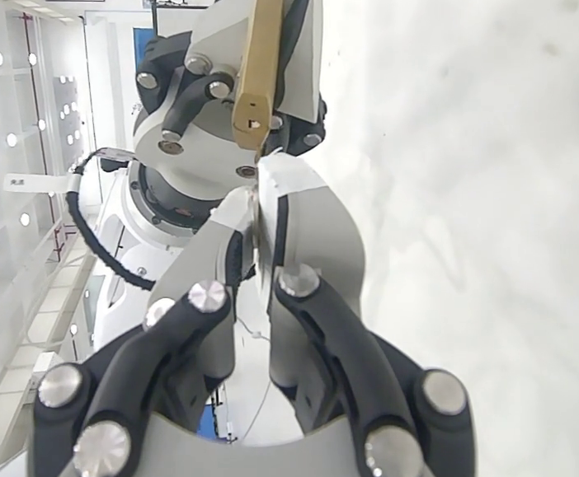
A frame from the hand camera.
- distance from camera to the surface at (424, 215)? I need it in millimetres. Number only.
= 253
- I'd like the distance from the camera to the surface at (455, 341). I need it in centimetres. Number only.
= 24.7
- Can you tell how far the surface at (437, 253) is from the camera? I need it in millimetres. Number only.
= 248
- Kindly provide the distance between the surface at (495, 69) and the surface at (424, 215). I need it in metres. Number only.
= 0.094
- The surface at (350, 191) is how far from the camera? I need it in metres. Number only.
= 0.349
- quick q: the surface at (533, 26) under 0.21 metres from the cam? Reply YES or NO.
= YES
